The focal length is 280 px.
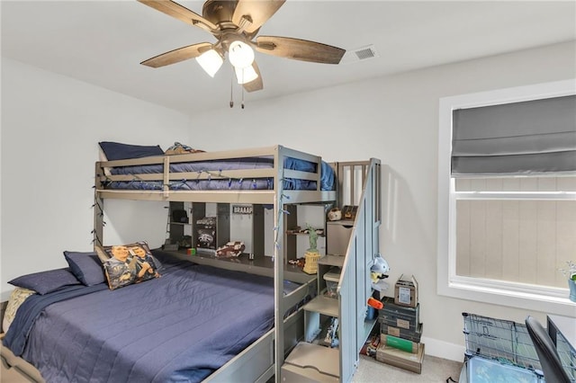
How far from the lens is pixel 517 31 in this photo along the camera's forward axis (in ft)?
6.64

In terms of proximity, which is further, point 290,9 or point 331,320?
point 331,320

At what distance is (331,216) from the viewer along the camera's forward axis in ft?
9.07

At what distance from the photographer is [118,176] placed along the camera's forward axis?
295cm

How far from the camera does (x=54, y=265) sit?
2.79 metres

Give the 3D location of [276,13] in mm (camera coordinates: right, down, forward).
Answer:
(-74, -1162, 1816)

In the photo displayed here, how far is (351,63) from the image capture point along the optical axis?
2.55 m

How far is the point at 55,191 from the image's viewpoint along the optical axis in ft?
9.16

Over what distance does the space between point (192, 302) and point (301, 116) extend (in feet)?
7.55

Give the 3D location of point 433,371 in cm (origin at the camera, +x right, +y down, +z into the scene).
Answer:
(125, 155, 238)

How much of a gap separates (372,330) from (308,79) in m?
2.66

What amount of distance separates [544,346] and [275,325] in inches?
55.1

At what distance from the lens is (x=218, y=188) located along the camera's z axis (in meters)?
2.15

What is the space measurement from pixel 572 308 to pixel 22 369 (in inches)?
168

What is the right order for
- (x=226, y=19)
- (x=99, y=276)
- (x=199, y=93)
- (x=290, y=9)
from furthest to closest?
(x=199, y=93) → (x=99, y=276) → (x=290, y=9) → (x=226, y=19)

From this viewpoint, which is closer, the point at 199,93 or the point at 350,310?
the point at 350,310

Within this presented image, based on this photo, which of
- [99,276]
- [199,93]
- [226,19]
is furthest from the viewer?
[199,93]

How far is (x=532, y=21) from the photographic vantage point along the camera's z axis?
1.91 metres

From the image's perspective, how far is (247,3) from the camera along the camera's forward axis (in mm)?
1246

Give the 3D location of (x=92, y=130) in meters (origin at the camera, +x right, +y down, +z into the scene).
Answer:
(-2.17, -0.67, 3.08)

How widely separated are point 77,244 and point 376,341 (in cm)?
325

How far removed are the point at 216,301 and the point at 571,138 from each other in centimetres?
308
